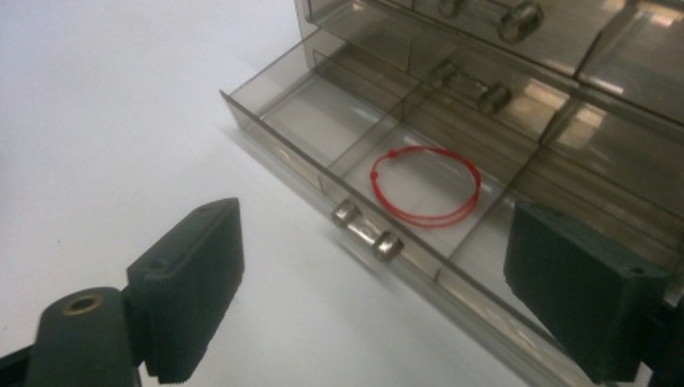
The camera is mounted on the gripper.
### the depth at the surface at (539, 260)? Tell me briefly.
The surface at (539, 260) sits about 8.4 centimeters away.

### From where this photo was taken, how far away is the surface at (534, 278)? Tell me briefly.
Its depth is about 8.6 centimeters.

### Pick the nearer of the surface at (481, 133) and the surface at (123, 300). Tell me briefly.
The surface at (123, 300) is nearer the lens.

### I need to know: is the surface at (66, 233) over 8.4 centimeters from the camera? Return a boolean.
true

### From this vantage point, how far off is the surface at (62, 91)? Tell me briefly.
26.0 centimeters, roughly.

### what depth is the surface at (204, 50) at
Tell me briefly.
27.2 centimeters.

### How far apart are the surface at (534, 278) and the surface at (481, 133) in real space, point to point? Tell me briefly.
Somewhere around 11.1 centimeters.

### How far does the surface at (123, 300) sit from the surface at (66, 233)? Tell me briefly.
About 17.4 centimeters apart.

